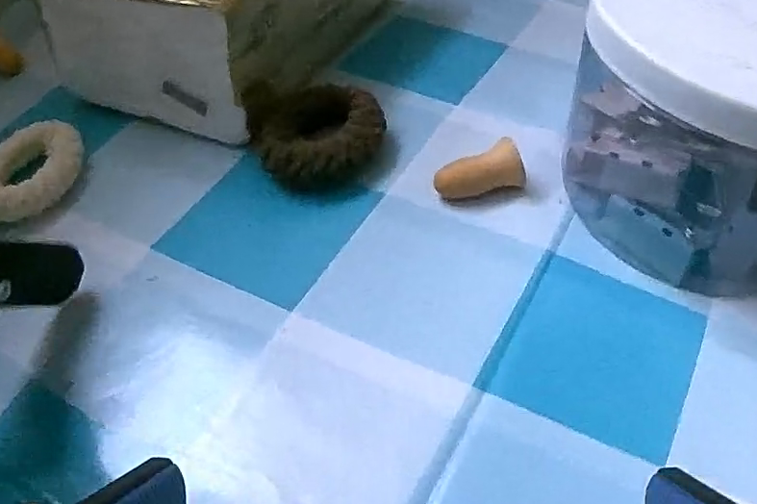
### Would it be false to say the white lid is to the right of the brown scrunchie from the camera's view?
no

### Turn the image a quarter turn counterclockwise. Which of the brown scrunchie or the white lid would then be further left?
the white lid

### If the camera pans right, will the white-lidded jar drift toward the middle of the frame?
yes

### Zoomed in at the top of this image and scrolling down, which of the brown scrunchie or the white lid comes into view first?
the white lid

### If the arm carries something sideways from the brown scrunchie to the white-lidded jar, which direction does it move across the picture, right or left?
right

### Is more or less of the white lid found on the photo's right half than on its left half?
more

